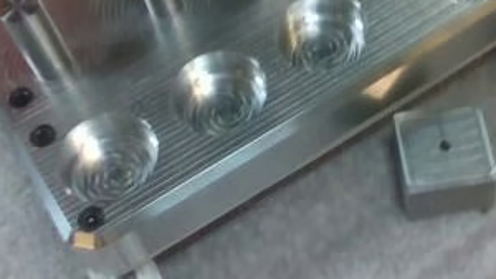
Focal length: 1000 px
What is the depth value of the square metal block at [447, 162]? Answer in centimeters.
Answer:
43 centimeters.
